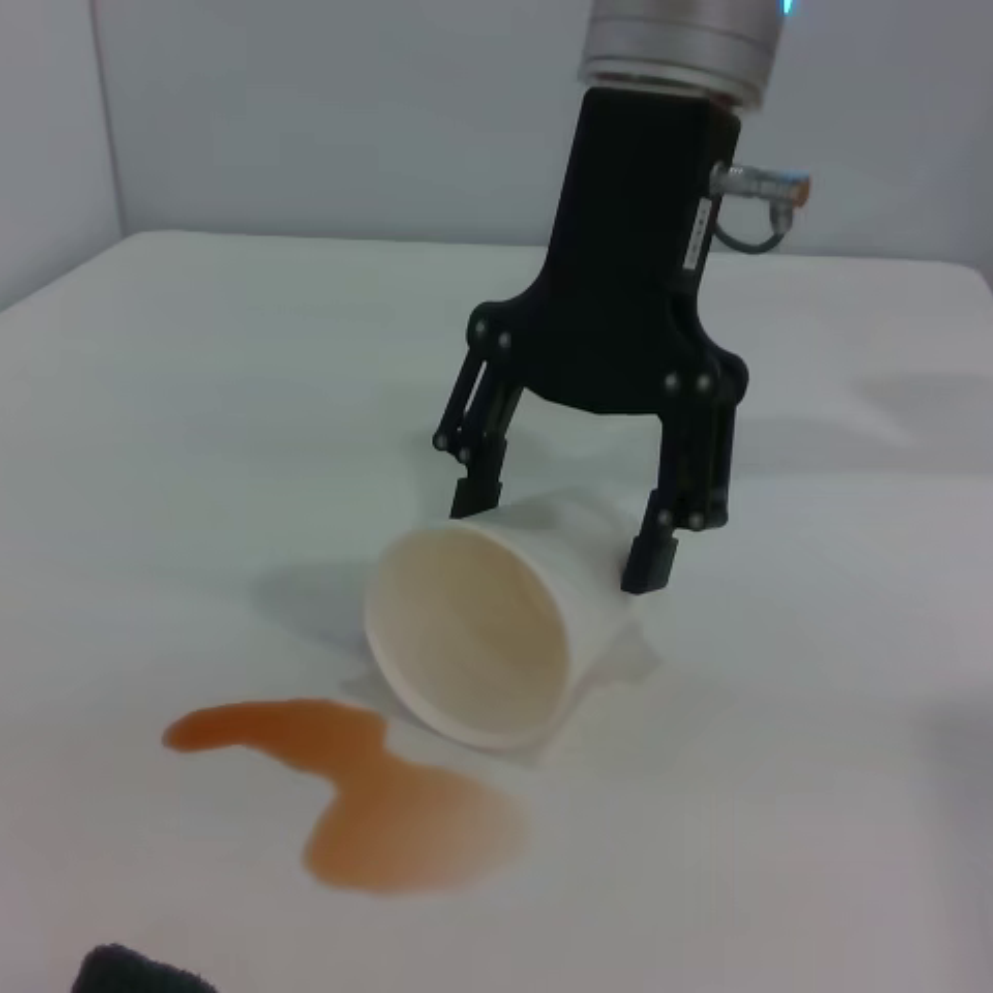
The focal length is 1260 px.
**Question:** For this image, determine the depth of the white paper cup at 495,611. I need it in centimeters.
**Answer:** Approximately 40.3 cm.

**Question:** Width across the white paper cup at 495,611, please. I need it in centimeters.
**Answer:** Approximately 8.6 cm.

